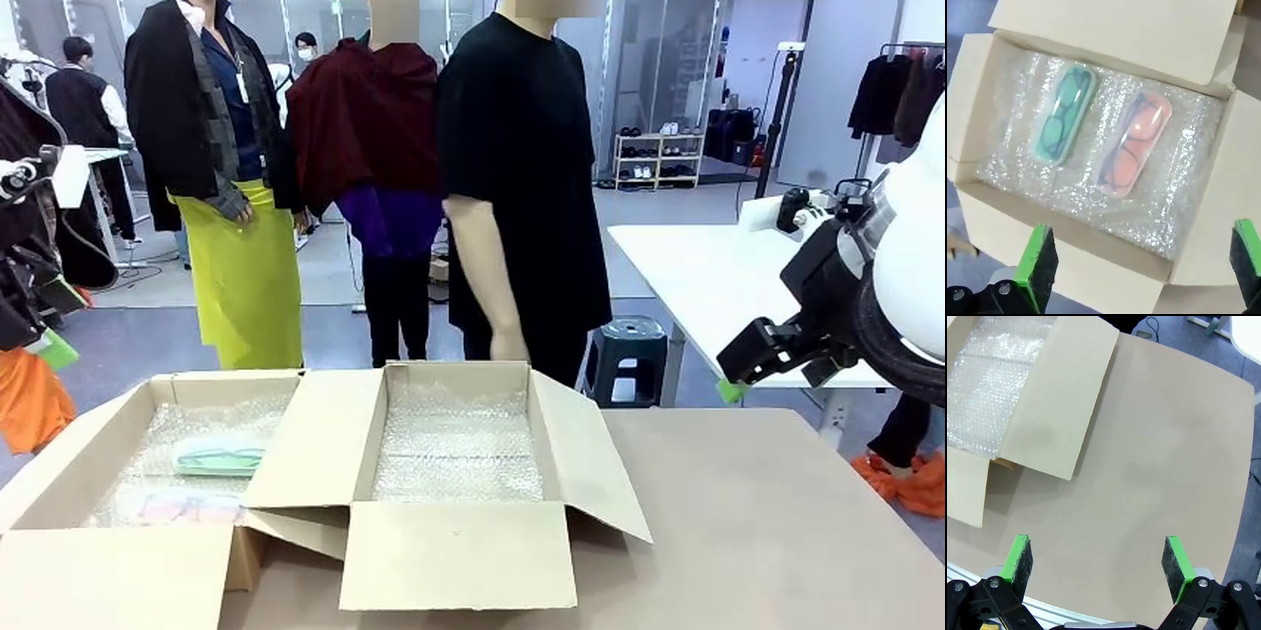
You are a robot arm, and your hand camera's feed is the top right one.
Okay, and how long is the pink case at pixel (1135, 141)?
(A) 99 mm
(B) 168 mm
B
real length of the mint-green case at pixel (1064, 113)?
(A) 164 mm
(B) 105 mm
A
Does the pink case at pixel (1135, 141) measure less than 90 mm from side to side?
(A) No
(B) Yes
B
